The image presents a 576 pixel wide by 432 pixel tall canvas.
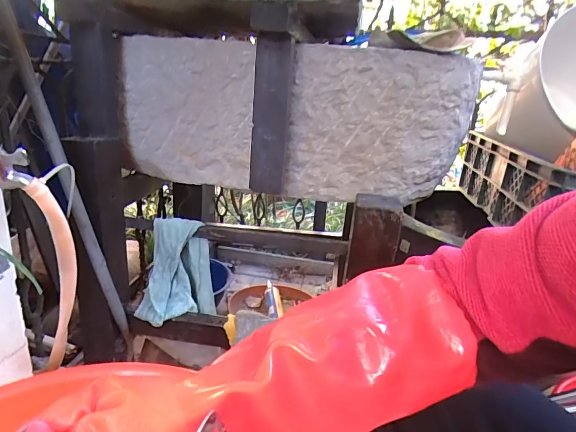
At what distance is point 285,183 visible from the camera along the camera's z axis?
2.864 feet

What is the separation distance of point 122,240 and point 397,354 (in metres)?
0.791

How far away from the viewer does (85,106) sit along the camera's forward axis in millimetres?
823

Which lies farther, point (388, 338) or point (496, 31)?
point (496, 31)

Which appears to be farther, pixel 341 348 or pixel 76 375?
pixel 76 375

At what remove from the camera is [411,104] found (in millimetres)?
787

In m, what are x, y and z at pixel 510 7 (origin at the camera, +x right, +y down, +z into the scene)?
(0.670, -0.630, 1.209)

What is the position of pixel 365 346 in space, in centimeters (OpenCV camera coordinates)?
(5.4, 9.2, 27.8)

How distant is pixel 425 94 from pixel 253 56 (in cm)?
35.2

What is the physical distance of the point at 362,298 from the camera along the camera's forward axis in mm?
308

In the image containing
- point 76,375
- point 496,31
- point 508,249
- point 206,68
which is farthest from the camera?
point 496,31

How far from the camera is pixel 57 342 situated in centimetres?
67.9

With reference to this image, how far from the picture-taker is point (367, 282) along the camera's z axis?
0.322m

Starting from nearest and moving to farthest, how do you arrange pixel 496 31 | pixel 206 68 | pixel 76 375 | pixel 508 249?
pixel 508 249
pixel 76 375
pixel 206 68
pixel 496 31

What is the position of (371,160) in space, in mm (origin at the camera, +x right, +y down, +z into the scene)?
(176, -118, 838)

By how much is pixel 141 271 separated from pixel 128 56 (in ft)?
2.704

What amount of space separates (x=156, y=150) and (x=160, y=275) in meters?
0.291

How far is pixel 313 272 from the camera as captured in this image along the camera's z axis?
168.5 centimetres

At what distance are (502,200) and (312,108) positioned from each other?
49.8 centimetres

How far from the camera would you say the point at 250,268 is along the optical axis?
168.5cm

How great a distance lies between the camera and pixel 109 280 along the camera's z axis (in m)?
0.840

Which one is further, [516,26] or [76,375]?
[516,26]

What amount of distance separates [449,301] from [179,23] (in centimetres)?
92.0
